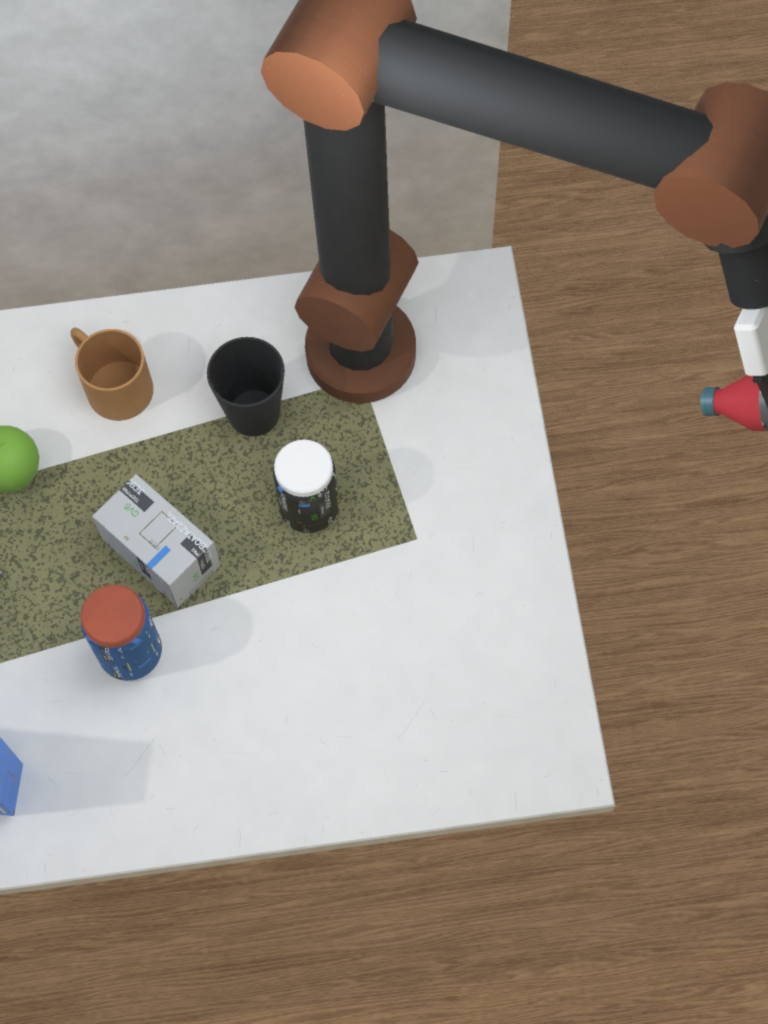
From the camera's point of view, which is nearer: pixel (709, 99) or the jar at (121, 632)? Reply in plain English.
Out of pixel (709, 99) and the jar at (121, 632), closest to the camera is pixel (709, 99).
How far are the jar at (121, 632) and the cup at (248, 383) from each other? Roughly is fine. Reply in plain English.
The real-world distance between the jar at (121, 632) and the cup at (248, 383) is approximately 0.4 metres.
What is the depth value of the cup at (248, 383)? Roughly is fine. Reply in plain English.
The camera depth at the cup at (248, 383) is 2.1 metres.
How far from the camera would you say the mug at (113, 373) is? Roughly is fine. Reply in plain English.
The distance between the camera and the mug at (113, 373) comes out to 2.1 metres.
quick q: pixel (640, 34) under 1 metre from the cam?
no
